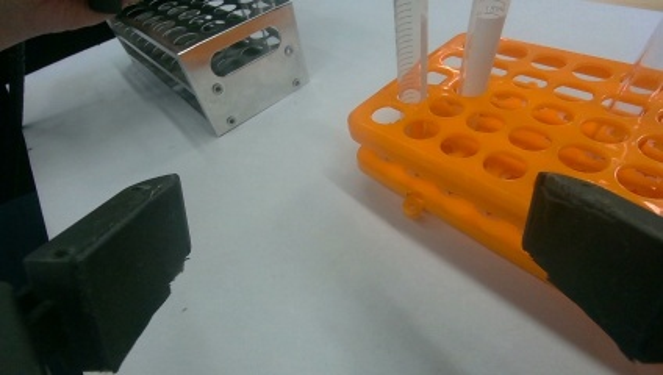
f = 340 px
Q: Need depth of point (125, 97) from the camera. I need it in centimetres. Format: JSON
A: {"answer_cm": 36.4}
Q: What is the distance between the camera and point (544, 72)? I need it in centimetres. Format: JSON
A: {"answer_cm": 18.9}
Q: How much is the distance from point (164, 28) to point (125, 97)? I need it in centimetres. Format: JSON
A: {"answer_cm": 13.3}
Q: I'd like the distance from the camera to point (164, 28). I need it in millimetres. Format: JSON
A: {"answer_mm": 270}
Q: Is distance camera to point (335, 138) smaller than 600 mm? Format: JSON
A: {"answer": true}
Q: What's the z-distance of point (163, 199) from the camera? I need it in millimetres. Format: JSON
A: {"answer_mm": 76}
